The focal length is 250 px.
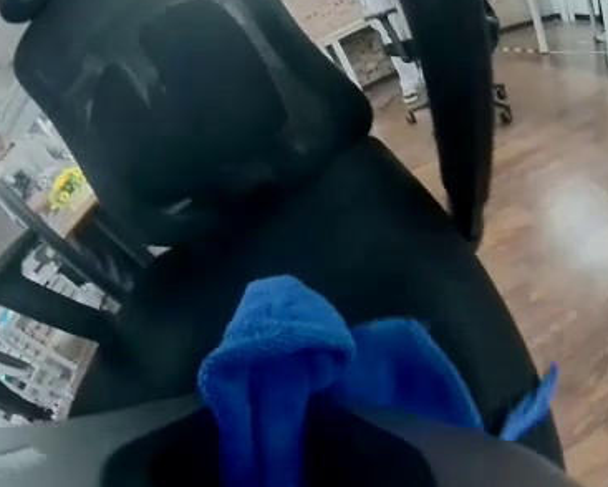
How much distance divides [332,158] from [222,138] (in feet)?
0.525

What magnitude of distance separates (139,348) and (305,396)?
302 millimetres

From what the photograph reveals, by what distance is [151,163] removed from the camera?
13.57 inches

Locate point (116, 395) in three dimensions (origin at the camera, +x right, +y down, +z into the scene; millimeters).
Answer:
(-226, 184, 223)

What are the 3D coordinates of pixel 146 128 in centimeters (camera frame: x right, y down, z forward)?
(-22.8, -17.6, 31.4)

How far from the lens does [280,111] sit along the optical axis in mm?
317

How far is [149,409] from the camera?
0.057 meters

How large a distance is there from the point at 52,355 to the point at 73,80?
2.584 metres

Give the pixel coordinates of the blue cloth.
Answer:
(280, 358)

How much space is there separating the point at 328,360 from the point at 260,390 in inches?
1.01

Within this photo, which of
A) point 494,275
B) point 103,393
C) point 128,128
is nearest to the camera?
point 103,393

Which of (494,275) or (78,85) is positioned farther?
(494,275)

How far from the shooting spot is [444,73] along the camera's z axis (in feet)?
0.411

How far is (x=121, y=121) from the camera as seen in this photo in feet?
1.010

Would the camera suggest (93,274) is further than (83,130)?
Yes

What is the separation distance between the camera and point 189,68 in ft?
0.895

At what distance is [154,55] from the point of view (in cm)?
26.3

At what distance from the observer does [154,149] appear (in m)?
0.332
